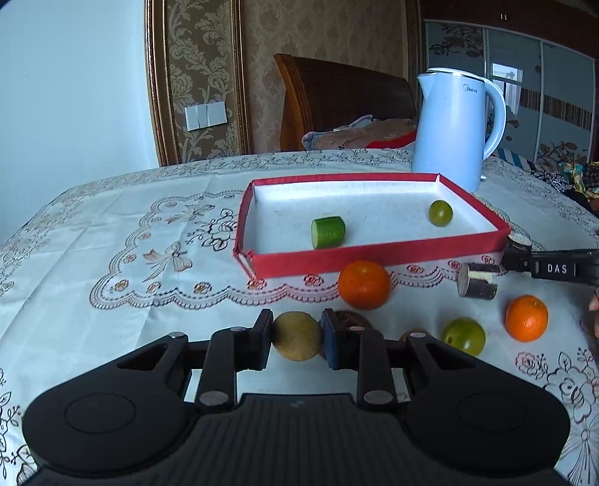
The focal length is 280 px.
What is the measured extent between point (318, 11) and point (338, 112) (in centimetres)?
65.8

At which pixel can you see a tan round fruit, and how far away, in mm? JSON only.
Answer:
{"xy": [297, 336], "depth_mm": 134}

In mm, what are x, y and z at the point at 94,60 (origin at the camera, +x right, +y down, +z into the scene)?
(-641, -599, 557)

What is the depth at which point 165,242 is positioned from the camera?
0.325m

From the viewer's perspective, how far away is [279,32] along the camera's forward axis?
3.433 feet

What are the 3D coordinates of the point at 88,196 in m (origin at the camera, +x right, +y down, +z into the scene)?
(-0.482, -0.123, 0.510)

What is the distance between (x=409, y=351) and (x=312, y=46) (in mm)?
1626

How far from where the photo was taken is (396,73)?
212.3 cm

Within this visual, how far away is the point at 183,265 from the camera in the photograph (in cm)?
28.4

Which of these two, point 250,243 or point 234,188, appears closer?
point 250,243

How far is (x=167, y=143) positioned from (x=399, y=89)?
6.814 ft

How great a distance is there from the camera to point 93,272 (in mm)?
274

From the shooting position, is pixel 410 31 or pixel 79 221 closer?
pixel 79 221

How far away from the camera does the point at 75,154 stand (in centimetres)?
66.8

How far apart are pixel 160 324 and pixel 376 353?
0.195 m

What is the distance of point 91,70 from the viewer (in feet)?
1.866

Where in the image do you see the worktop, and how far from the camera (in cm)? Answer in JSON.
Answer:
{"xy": [112, 261], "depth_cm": 29.3}

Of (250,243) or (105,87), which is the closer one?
(250,243)

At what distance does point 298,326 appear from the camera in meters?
0.136

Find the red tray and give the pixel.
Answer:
[374, 258]
